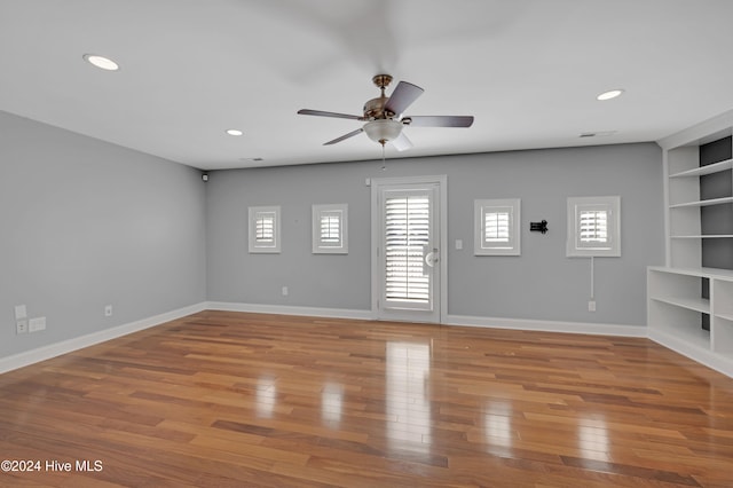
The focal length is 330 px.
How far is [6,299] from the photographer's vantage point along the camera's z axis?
3.07 m

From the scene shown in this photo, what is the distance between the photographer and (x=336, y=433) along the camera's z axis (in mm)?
2080

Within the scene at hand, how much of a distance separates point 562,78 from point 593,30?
600 mm

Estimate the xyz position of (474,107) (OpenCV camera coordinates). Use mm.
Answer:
(974, -1232, 2973)

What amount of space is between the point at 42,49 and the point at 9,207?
6.37 ft

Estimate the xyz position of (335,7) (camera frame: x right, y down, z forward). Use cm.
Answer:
(-16, -119, 166)

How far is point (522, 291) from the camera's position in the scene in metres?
4.50

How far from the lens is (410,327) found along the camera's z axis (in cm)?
463

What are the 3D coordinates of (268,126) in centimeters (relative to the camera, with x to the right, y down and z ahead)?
(-103, -124, 349)

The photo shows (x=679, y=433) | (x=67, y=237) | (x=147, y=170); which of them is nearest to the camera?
(x=679, y=433)

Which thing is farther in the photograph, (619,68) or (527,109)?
(527,109)

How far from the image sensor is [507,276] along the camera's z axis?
4547mm

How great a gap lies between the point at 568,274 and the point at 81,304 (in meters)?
5.94

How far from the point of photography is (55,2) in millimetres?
1627

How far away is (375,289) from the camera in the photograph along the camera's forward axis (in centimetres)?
499

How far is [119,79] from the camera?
2.43 m

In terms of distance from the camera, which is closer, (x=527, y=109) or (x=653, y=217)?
(x=527, y=109)

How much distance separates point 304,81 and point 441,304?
3.47 metres

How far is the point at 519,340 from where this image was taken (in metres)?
3.99

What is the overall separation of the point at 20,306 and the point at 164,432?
7.81 feet

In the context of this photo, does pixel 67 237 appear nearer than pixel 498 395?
No

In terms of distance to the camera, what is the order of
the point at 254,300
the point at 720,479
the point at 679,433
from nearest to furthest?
the point at 720,479 → the point at 679,433 → the point at 254,300

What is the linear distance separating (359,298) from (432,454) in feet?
10.7
